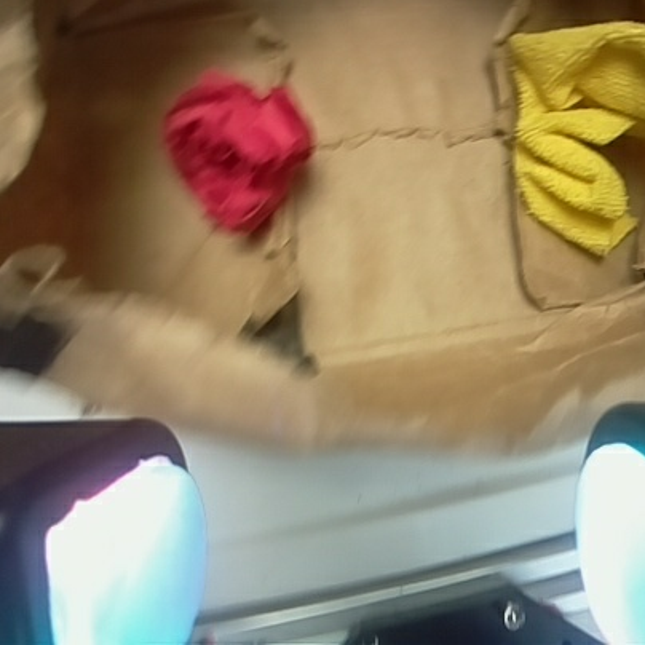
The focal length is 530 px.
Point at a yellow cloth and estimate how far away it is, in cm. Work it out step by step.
Location: (593, 82)
Endpoints: (600, 25), (608, 251)
Span in the image = sqrt((608 - 600)^2 + (251 - 25)^2) = 226 px
Physical span ≈ 9.1 cm
Distance from the camera = focal length * physical span / span in the image = 530 * 9.1 / 226 = 21.3 cm
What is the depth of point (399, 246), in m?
0.235
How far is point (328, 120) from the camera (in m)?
0.238
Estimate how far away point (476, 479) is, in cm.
22.7
